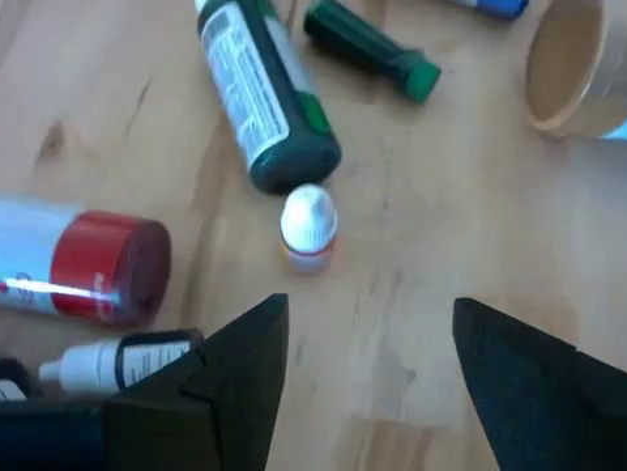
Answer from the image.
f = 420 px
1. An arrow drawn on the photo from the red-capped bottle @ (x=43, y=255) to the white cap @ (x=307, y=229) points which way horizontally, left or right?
Right
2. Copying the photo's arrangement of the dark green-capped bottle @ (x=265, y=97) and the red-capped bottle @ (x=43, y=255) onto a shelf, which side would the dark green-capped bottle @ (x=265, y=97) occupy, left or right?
Right
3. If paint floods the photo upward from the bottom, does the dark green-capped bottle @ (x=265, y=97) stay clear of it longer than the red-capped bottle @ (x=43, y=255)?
Yes
